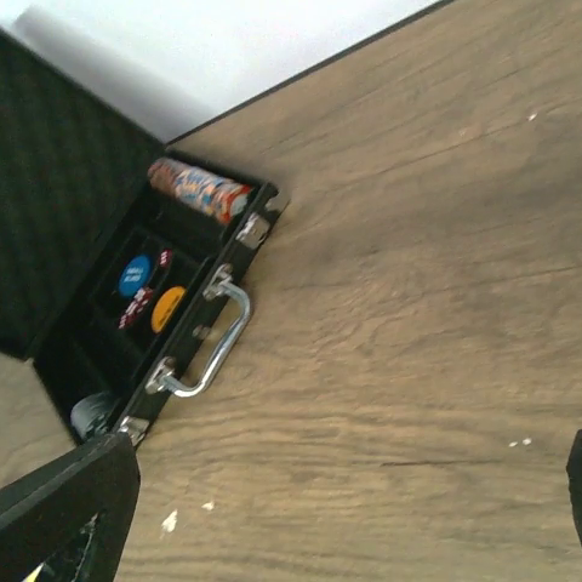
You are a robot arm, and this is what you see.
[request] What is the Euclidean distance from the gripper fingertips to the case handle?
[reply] 35.4 centimetres.
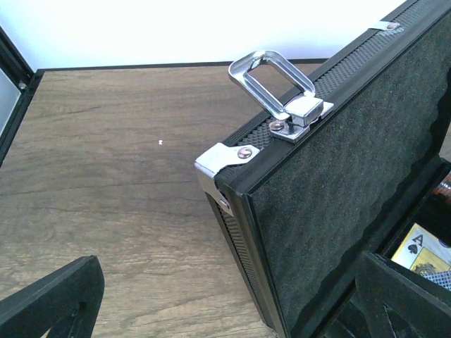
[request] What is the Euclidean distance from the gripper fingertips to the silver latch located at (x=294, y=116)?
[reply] 6.2 centimetres.
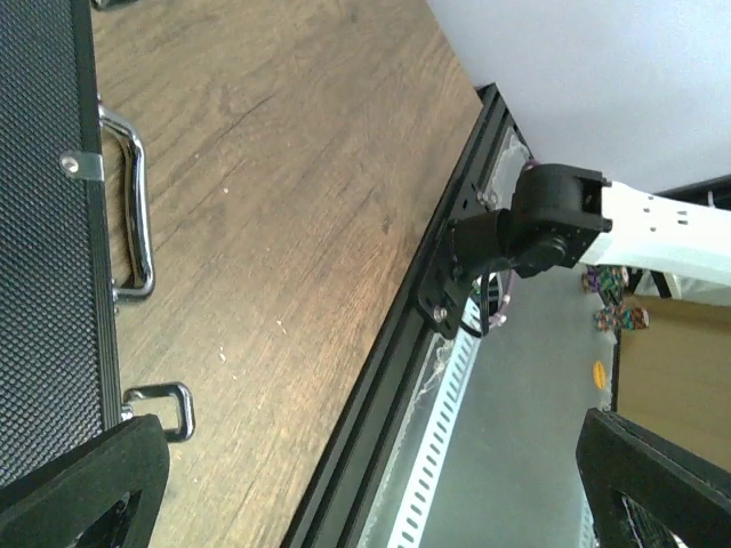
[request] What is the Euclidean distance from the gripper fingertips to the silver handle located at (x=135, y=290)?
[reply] 19.4 centimetres.
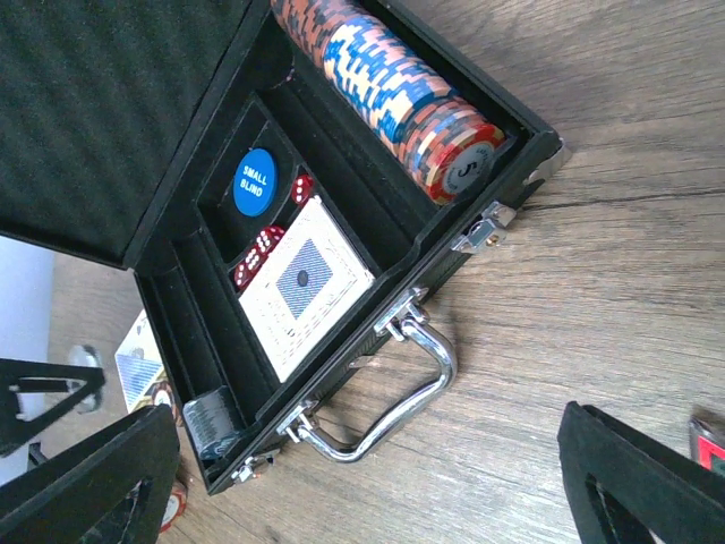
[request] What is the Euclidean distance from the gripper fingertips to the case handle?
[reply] 11.6 centimetres.
